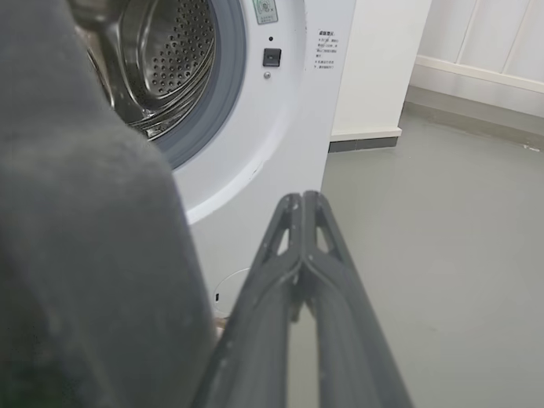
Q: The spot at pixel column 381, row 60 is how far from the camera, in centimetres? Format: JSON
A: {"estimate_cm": 118.2}
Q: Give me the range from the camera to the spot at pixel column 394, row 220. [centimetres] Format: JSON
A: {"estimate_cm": 101.1}
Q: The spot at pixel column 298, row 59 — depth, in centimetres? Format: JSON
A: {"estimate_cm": 47.8}
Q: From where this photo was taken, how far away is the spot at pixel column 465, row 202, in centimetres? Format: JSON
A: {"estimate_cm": 110.8}
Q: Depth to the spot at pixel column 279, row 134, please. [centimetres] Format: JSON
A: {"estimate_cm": 52.5}
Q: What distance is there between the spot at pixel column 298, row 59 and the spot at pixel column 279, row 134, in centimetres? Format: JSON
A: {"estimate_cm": 10.3}
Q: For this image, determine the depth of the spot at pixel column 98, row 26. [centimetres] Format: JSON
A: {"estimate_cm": 72.5}
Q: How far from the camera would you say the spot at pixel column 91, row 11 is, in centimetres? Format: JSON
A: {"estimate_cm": 70.8}
